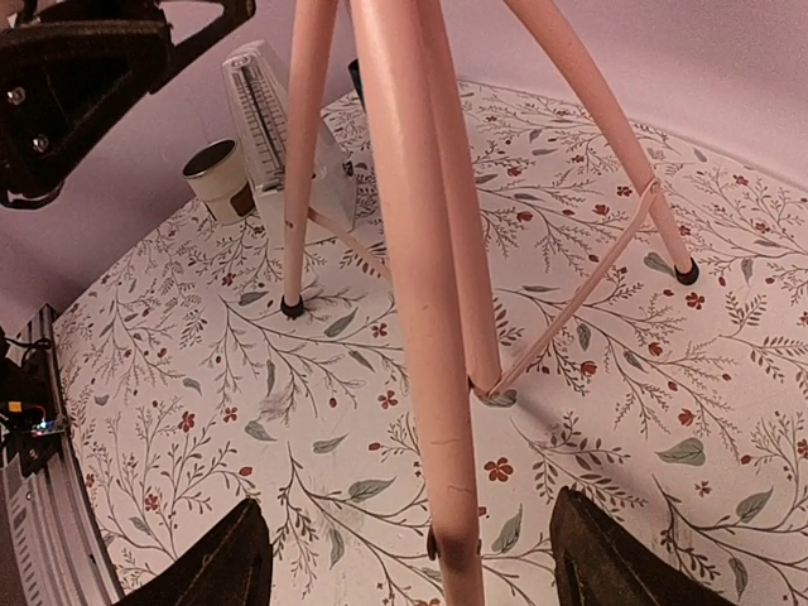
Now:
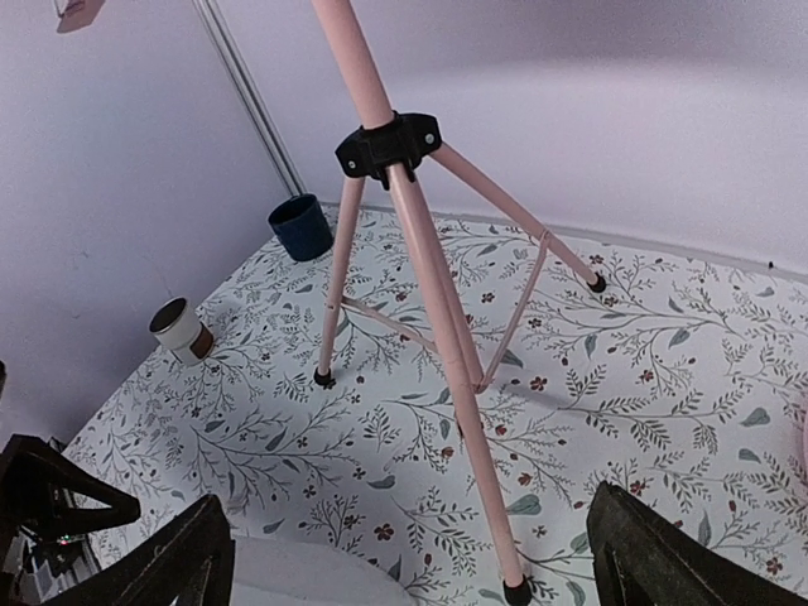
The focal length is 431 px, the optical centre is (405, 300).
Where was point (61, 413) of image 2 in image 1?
[60, 275]
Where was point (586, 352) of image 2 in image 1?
[743, 277]
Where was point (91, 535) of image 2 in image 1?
[73, 427]
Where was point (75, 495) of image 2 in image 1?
[61, 373]
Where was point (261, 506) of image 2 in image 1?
[313, 413]
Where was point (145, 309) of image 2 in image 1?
[178, 160]
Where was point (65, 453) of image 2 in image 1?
[57, 323]
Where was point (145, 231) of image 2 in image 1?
[192, 69]
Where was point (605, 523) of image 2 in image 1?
on the gripper
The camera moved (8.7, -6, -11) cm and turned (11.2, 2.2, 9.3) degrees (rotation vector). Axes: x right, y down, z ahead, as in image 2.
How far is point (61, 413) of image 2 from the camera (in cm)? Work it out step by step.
Same point in image 1: (60, 275)
Lens distortion: too large to triangulate
Depth by eye ≈ 60.8 cm
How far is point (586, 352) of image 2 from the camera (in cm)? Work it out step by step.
Same point in image 1: (743, 277)
Lens distortion: too large to triangulate
Depth by eye ≈ 40.6 cm
